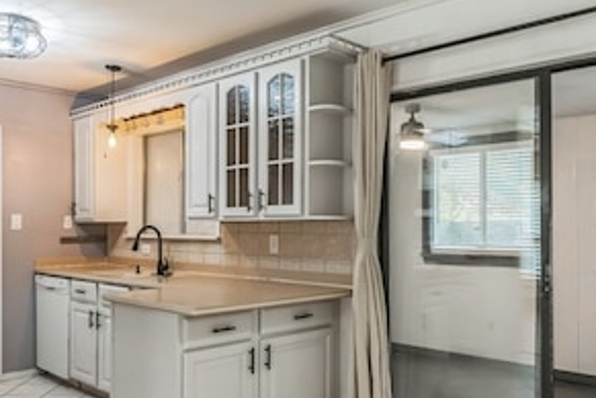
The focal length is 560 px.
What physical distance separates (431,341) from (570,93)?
7.82 ft

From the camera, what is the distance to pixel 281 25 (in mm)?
3586

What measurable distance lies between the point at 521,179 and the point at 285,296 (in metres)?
1.39

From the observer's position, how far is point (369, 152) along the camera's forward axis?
3.19 m

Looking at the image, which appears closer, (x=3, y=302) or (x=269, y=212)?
(x=269, y=212)

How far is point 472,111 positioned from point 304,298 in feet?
4.47

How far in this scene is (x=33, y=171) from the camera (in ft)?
16.6

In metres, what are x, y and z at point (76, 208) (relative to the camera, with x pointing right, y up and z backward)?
(-2.00, -0.09, -5.17)

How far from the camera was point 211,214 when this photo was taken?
12.9 ft

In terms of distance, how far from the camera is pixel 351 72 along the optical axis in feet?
11.6

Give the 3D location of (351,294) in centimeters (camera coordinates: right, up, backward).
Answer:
(32, -57, -330)

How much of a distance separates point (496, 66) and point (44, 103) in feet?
13.2

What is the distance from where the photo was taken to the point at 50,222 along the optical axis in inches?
202

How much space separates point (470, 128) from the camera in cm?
302

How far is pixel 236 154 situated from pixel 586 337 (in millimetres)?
3369

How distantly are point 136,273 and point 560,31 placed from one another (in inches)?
135

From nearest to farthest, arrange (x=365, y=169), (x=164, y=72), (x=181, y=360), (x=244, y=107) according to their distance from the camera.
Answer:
(x=181, y=360)
(x=365, y=169)
(x=244, y=107)
(x=164, y=72)

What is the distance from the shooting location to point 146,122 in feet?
15.4

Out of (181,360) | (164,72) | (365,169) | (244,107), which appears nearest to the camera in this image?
(181,360)

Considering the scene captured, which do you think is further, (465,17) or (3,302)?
(3,302)

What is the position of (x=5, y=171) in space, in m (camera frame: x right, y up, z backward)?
(-2.48, 0.23, -4.88)

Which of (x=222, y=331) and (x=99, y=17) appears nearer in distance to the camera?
(x=222, y=331)

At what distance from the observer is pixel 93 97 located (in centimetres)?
526
